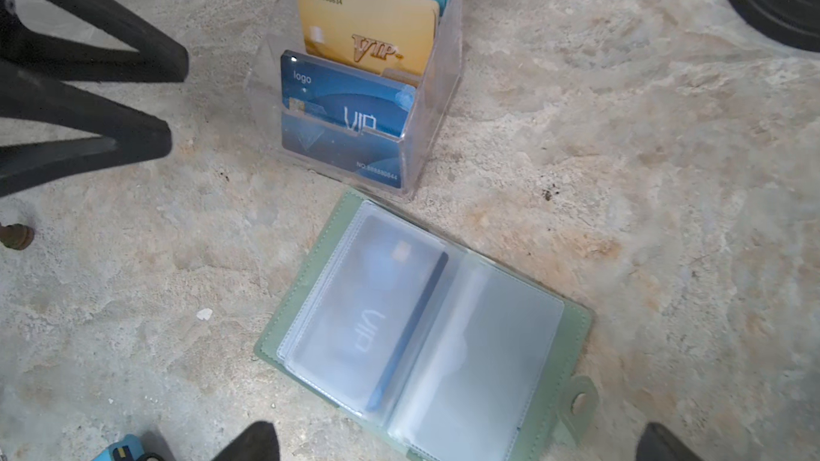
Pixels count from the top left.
How far is the card holder located at column 451, row 374 from the end of the gripper fingers?
4.8 in
To center the gripper on the tan credit card, go left or right?
left
What's the along-axis gap between the gripper tips and the tan credit card?
7.3 in
